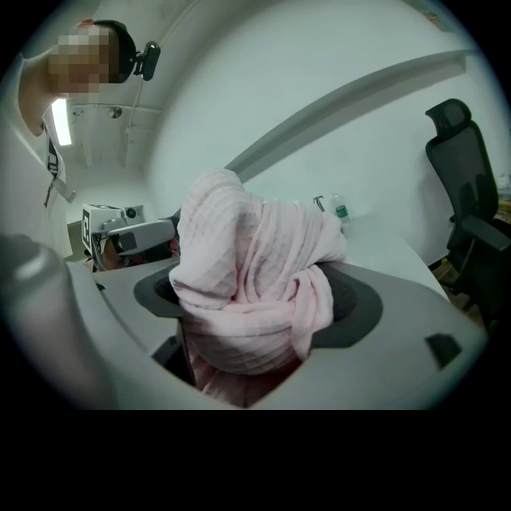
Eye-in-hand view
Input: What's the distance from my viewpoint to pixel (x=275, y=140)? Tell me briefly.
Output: Around 0.803 m.
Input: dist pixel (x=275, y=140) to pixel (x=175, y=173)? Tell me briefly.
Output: Approximately 1.267 m.
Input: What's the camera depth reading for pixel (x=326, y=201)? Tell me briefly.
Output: Close to 0.720 m.
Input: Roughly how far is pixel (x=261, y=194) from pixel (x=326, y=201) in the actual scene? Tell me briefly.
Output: About 0.482 m.
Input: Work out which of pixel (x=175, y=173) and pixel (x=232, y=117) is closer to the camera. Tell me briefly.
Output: Closer: pixel (x=232, y=117)
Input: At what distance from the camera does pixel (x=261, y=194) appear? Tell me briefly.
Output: Approximately 0.968 m.
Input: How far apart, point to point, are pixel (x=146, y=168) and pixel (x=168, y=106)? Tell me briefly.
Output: My estimate is 1.563 m.
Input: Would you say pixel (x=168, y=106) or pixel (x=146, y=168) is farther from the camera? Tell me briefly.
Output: Pixel (x=146, y=168) is more distant.
